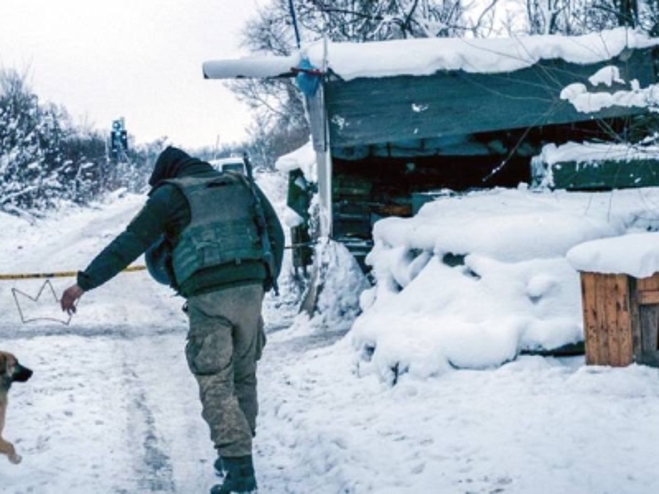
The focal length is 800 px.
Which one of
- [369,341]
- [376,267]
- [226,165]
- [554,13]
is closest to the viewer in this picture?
[369,341]

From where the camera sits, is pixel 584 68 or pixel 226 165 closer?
pixel 584 68

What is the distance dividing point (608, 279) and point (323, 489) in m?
2.61

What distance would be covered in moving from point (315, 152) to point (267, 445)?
6.39 metres

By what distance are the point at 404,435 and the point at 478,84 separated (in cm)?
578

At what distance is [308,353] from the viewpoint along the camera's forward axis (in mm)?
7837

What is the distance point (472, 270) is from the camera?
6.84m

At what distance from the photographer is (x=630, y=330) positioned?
5.65 m

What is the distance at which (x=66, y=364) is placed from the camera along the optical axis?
733 cm

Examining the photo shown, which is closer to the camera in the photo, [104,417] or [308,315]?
[104,417]

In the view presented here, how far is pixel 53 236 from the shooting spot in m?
24.3

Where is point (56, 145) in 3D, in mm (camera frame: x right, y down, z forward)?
(-11934, -4437, 34578)

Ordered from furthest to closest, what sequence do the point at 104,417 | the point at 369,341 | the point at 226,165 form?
1. the point at 226,165
2. the point at 369,341
3. the point at 104,417

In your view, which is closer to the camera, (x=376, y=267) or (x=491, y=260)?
(x=491, y=260)

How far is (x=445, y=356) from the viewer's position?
6061mm

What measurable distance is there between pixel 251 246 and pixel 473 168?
8099 mm

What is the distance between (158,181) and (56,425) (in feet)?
7.24

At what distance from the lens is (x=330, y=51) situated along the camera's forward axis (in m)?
9.23

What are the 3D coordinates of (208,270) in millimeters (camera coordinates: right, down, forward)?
(-605, 120, 3988)

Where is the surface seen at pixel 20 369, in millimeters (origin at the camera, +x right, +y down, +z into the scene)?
(-1860, 740, 4744)

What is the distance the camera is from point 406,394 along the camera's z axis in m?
5.78

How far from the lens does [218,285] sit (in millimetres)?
3995

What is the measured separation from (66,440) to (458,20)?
50.8ft
